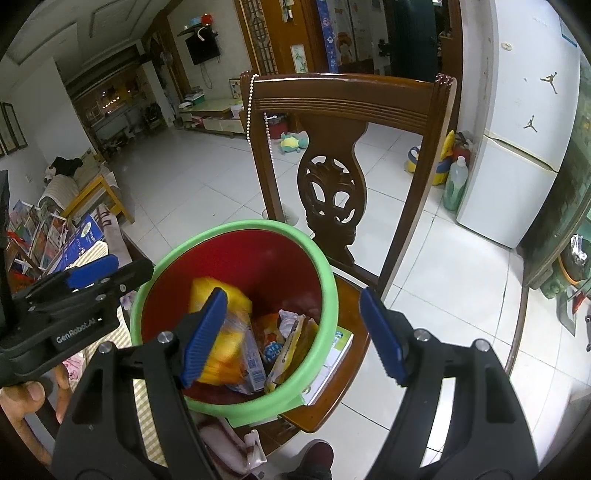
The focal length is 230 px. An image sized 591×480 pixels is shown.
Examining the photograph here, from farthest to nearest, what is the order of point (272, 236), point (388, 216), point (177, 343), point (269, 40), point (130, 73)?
point (130, 73) → point (269, 40) → point (388, 216) → point (272, 236) → point (177, 343)

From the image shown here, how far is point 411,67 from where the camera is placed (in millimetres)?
2353

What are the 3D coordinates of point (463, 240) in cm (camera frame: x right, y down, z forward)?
(98.1, 5.4, 105.0)

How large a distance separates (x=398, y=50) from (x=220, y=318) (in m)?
3.78

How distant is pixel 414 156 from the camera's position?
54.98 inches

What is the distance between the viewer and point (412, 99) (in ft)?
0.82

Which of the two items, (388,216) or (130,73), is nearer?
(388,216)

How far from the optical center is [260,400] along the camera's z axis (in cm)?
15.0

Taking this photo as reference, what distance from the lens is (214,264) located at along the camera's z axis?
1.077ft

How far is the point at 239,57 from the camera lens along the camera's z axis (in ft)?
6.49

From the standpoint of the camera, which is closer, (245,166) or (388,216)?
(388,216)

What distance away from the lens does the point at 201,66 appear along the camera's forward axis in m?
2.45

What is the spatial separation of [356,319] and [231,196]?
4.717ft

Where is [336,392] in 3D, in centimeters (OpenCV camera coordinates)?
(9.7, 36.8, 41.9)

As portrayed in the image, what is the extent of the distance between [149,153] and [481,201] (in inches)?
164.61

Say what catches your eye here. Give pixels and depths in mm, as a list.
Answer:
- wooden chair (347, 99): 315 mm

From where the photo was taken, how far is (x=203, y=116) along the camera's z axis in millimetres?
2652

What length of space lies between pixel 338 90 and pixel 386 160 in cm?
156.9
